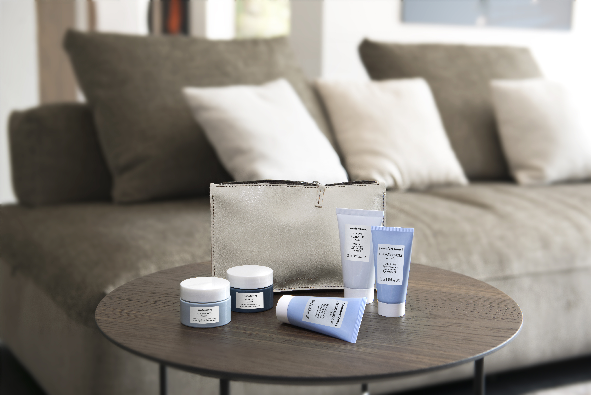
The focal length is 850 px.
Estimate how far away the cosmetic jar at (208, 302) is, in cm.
92.3
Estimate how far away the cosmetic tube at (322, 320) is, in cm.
88.6
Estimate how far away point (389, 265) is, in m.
0.931
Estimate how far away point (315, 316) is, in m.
0.871
